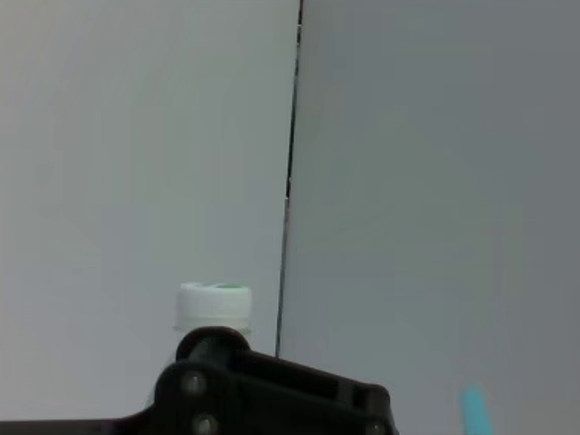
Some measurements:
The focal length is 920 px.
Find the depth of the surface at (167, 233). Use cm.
80.6 centimeters
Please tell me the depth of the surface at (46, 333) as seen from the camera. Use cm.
75.7 centimeters
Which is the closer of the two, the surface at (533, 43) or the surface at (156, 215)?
the surface at (533, 43)
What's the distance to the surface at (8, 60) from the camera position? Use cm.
72.6 centimeters
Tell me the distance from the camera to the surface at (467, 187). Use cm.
67.5 centimeters
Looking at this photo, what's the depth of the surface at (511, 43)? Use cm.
64.5 centimeters
